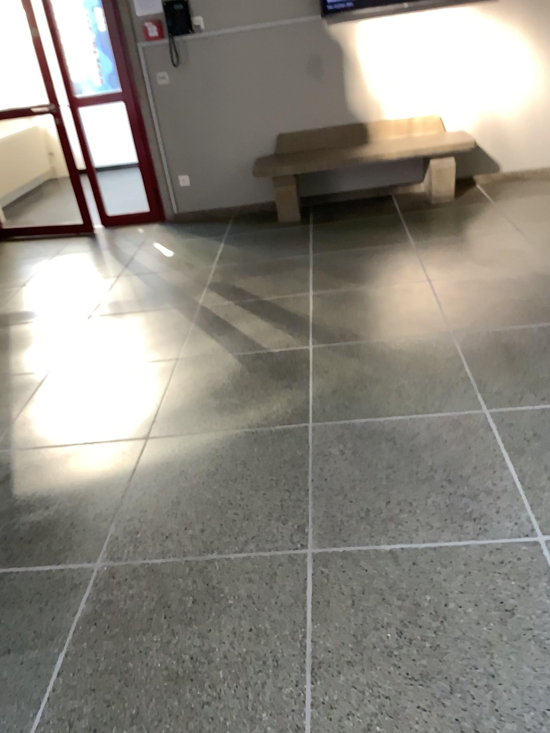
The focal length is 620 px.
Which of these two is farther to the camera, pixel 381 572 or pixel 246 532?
pixel 246 532

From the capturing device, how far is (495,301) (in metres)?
3.24

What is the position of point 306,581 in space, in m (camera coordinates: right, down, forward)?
(0.09, 0.64, 1.81)

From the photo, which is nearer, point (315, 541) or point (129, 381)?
point (315, 541)

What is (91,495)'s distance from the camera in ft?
7.54

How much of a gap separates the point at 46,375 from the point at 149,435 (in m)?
0.94

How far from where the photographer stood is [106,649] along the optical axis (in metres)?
1.71

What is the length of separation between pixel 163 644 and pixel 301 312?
2114 mm

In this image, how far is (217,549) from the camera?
1.98 m

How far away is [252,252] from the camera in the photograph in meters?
4.49

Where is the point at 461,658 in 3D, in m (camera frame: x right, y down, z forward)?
(0.46, 0.73, 1.53)

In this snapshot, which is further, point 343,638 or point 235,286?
point 235,286

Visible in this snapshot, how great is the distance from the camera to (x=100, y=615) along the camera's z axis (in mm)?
1812

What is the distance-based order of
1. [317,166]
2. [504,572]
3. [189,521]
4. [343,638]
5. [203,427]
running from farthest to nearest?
1. [317,166]
2. [203,427]
3. [189,521]
4. [504,572]
5. [343,638]

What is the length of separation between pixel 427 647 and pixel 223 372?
1.68m

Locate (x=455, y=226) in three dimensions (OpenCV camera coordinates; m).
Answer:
(1.27, -0.98, 4.36)

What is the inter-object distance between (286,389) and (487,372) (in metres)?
0.87

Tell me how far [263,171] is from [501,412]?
3.16 metres

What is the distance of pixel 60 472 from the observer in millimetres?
2451

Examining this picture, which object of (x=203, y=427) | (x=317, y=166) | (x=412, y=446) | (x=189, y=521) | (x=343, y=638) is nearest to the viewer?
(x=343, y=638)

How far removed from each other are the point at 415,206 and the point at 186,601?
12.6 feet

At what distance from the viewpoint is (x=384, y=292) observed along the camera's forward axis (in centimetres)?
354

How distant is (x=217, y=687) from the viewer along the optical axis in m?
1.56
